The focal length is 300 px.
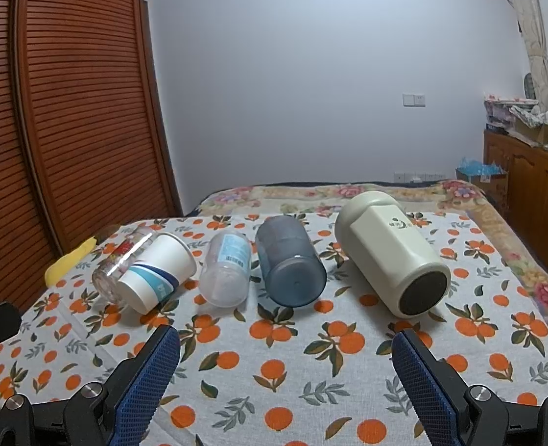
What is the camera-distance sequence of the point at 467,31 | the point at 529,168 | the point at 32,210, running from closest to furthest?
the point at 32,210, the point at 529,168, the point at 467,31

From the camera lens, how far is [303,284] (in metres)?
0.297

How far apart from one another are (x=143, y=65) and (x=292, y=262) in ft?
4.597

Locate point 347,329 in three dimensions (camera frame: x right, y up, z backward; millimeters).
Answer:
(70, -101, -269)

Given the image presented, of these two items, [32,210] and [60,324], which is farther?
[32,210]

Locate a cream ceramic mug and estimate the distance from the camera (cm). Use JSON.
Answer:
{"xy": [392, 249], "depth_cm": 26.6}

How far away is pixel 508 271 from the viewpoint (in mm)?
298

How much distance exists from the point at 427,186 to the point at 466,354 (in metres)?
1.366

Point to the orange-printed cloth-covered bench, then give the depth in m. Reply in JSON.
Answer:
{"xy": [294, 393], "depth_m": 0.212}

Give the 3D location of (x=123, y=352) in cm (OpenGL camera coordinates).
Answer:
(-15.9, -13.1, -26.5)

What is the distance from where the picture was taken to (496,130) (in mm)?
1702

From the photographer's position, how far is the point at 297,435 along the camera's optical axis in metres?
0.175

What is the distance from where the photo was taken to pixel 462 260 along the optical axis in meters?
0.339

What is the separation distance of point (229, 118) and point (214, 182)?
0.567 metres

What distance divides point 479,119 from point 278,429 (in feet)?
8.272

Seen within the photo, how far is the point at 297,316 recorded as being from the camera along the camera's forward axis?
0.973 feet

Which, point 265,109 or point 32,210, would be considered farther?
point 265,109

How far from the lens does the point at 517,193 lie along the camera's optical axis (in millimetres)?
1450

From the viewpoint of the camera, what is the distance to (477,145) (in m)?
1.951

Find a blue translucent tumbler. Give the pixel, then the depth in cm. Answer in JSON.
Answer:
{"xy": [288, 265], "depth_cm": 28.8}
